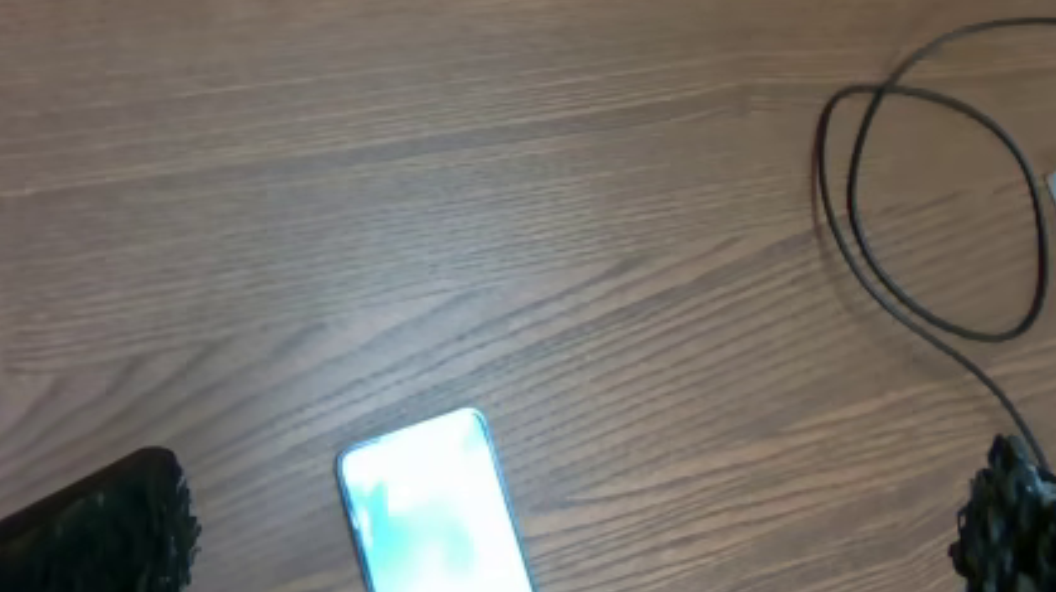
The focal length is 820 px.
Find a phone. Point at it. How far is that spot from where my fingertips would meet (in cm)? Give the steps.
Where the fingertips would meet: pixel (583, 495), depth ~ 9.5 cm
Phone: pixel (419, 477), depth ~ 40.9 cm
Ahead = object depth - fingertip depth = 40.9 - 9.5 = 31.4 cm
Right of the fingertips ~ -8.5 cm
Down from the fingertips ~ 10.2 cm
Total distance = sqrt(ahead**2 + right**2 + down**2) = sqrt(31.4**2 + (-8.5)**2 + 10.2**2) = 34.1 cm
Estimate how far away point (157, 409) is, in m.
0.386
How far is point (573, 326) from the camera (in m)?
0.468
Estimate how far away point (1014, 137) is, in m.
0.637
